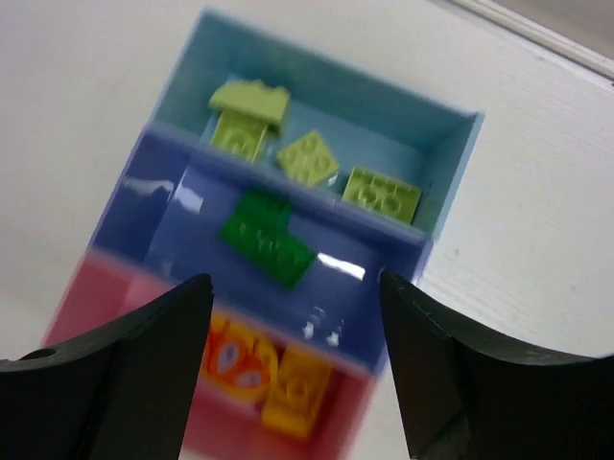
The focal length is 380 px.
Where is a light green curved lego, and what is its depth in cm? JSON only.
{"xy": [252, 100], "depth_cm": 24.2}
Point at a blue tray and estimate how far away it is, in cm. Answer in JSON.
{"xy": [380, 126], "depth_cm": 25.6}
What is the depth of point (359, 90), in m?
0.222
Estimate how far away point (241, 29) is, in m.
0.207
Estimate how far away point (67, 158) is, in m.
0.275
